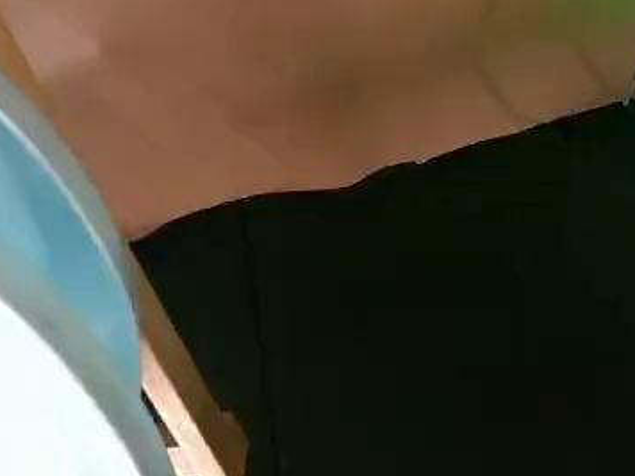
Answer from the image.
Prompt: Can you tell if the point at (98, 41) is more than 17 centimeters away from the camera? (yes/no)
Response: yes

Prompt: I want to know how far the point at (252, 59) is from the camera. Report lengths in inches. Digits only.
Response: 18.7

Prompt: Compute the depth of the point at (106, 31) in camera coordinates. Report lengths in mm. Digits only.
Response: 416

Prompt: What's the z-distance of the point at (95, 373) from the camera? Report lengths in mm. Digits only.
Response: 122

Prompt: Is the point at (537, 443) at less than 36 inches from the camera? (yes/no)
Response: yes

